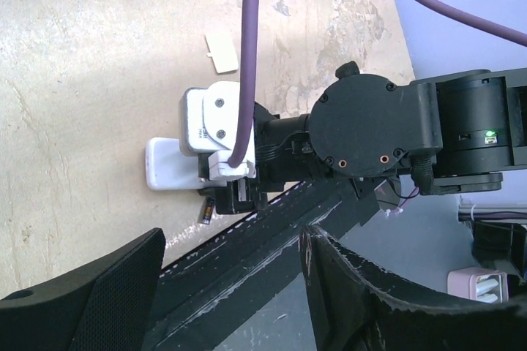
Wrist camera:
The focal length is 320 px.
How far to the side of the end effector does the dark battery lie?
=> Left: 44 millimetres.
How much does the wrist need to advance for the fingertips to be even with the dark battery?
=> 136 millimetres.
